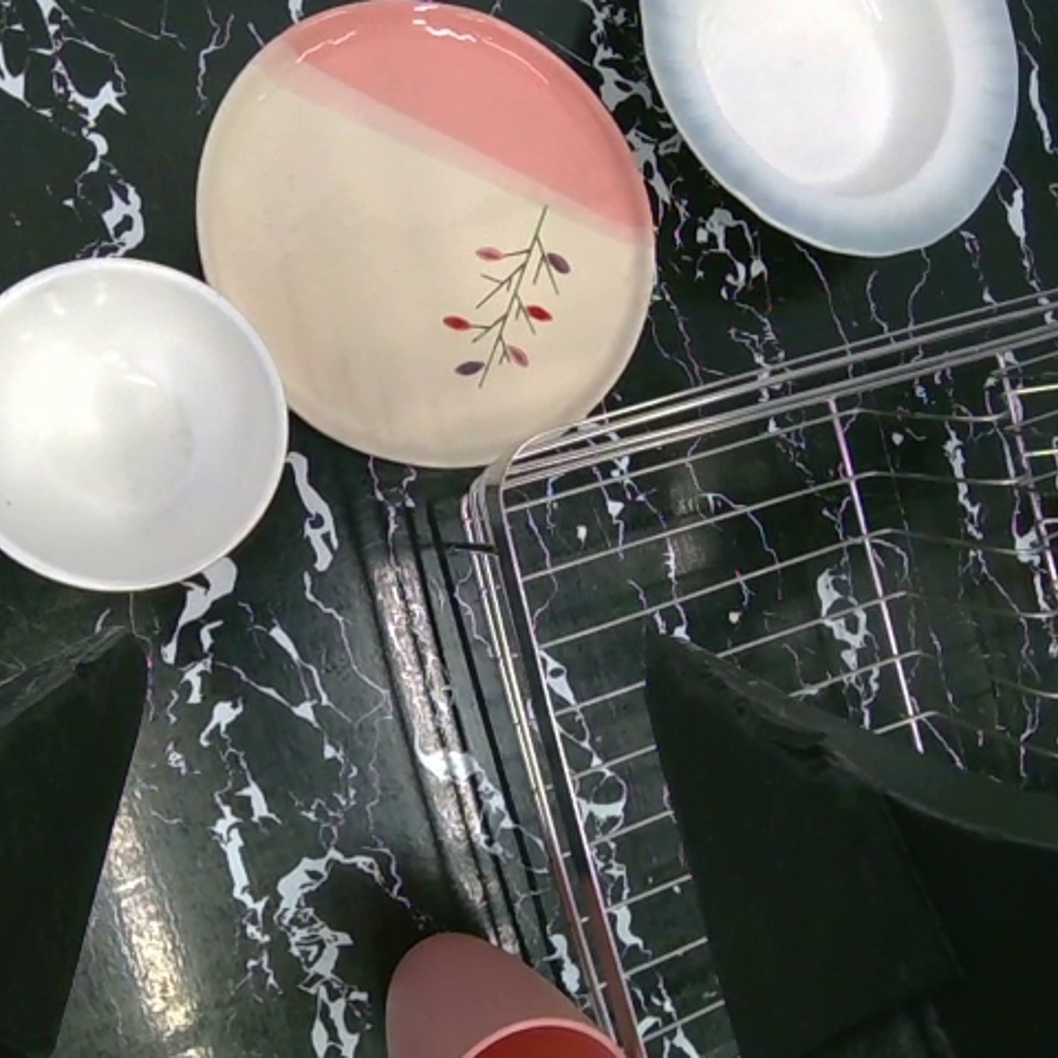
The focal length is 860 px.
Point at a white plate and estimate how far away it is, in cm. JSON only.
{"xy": [113, 413], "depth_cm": 34.1}
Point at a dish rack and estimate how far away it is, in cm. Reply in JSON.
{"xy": [869, 519], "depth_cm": 44.4}
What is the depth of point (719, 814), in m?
0.116
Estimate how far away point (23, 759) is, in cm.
10.0
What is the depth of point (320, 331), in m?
0.369
